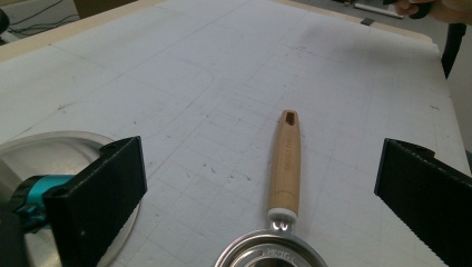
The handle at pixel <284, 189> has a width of 22 mm.
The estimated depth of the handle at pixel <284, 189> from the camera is 173 mm.
